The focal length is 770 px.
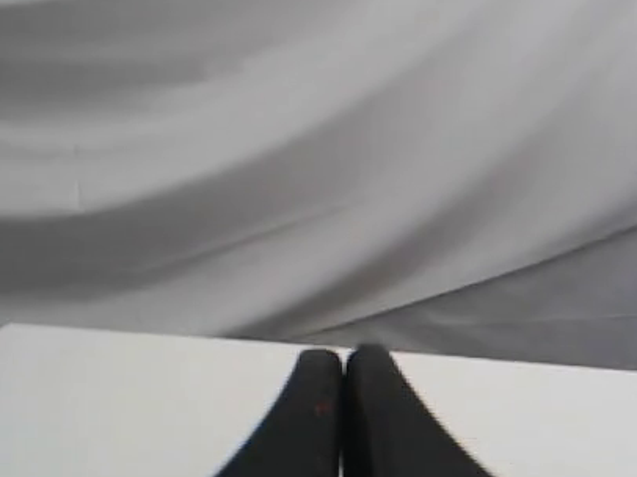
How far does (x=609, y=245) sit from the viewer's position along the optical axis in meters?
1.17

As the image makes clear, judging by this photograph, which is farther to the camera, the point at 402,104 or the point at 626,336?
the point at 626,336

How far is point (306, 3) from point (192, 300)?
0.48 m

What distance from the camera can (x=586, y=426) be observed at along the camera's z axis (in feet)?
1.88

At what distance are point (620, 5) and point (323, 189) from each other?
48.5 cm

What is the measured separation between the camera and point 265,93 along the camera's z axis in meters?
1.13

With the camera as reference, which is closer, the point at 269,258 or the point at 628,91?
the point at 628,91

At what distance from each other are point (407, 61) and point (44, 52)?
1.737ft

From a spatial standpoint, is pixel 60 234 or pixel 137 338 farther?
pixel 60 234

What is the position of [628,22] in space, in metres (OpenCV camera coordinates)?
(0.427, -0.298, 1.059)

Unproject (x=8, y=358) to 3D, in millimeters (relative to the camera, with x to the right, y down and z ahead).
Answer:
(-296, 115, 753)

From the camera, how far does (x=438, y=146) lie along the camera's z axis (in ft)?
3.69

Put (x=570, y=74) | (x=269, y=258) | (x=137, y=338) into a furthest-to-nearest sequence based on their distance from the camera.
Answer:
(x=269, y=258), (x=570, y=74), (x=137, y=338)

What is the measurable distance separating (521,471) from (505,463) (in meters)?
0.01

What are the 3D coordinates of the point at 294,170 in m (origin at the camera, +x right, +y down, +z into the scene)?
(-0.036, -0.102, 1.147)

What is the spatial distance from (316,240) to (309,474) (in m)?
1.10

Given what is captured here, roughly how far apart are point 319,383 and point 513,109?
3.477 feet

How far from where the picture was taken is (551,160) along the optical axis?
1.13 m

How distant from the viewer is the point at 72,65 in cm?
114.6

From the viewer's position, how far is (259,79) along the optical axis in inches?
44.45

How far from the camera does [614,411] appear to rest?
1.938 feet

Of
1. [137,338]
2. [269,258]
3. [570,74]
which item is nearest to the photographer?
[137,338]

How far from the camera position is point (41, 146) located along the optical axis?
3.833 ft
